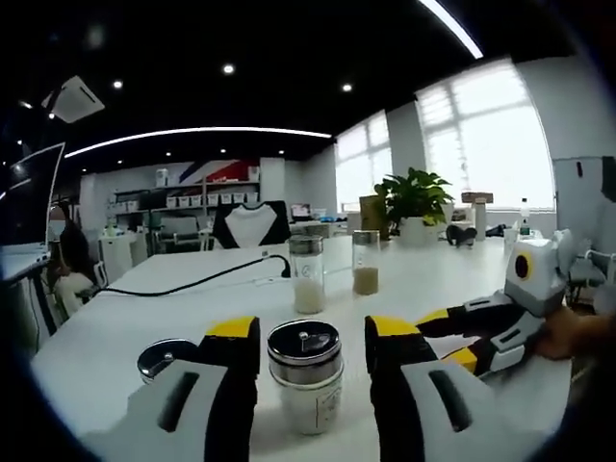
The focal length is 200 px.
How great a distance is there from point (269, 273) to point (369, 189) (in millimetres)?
3286

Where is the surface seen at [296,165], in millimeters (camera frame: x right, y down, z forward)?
(-496, -1813, 5525)

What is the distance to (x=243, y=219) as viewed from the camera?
1164 mm

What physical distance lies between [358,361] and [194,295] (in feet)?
1.16

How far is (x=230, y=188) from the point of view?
15.554ft

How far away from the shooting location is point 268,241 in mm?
1130

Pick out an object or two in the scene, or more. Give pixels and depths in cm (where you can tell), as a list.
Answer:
- white table (144, 308)
- shiny metal lid (305, 375): 8.6 cm

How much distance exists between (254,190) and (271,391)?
5.20 metres

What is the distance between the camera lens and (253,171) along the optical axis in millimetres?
4889

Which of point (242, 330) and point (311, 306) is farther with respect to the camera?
point (311, 306)

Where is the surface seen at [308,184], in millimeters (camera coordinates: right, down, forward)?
(-169, -1269, 5647)

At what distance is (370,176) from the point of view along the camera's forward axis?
345.3 centimetres

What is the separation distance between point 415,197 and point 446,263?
1.317ft

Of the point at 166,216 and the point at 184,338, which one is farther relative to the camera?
the point at 166,216

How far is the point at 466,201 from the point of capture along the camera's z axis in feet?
4.45

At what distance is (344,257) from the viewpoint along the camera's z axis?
0.71 metres

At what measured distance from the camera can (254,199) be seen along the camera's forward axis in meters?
4.90

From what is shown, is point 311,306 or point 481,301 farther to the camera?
point 311,306
